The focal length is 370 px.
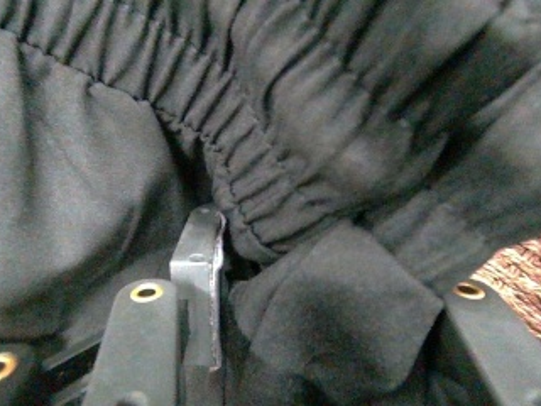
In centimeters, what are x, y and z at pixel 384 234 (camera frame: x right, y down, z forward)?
(2.2, 0.6, 7.2)

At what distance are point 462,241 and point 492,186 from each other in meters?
0.011

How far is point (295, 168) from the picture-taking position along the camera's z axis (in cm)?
7.5

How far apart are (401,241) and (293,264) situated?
0.021 m

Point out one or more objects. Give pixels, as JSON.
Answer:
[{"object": "gathered elastic band", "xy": [320, 127]}]

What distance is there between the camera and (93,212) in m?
0.107

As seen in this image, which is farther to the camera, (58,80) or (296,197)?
(58,80)

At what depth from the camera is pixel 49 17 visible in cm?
9.1

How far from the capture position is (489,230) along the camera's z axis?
0.068m

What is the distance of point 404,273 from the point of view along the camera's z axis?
68 mm

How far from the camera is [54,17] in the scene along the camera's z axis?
0.090 m

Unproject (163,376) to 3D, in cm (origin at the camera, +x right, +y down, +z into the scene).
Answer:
(-1.6, 2.6, 5.5)

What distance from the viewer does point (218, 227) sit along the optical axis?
9.9 centimetres

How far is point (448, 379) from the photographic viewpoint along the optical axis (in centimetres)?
6.8

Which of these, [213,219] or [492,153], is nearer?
[492,153]

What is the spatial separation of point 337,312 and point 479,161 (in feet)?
0.120
